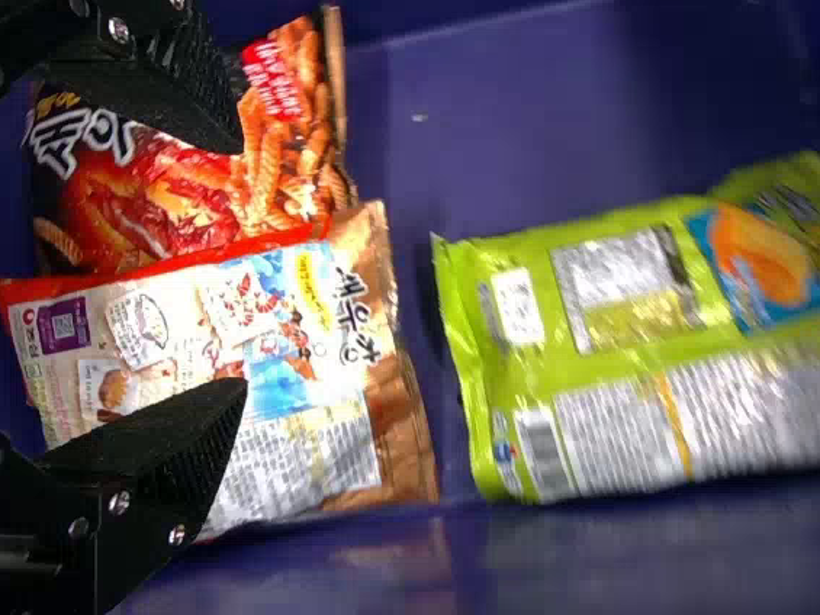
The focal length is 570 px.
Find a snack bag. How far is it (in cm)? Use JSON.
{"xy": [675, 340], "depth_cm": 28.2}
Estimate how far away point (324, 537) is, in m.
0.31
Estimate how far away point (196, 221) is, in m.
0.32
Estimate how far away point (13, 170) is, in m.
0.34
